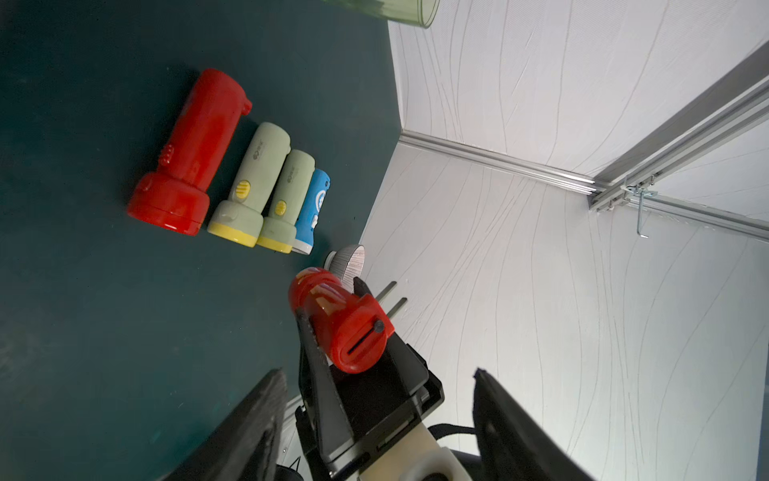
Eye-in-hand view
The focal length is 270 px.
Find the distance between the red flashlight near (169, 201) and the camera.
Answer:
18.9cm
In the image seen by the wrist camera, must the arm shift upward or downward to aim at the red flashlight near (169, 201)?
Answer:
up
Is it a move to the right to line the TCP up with the red flashlight near (169, 201)?
Answer:
no
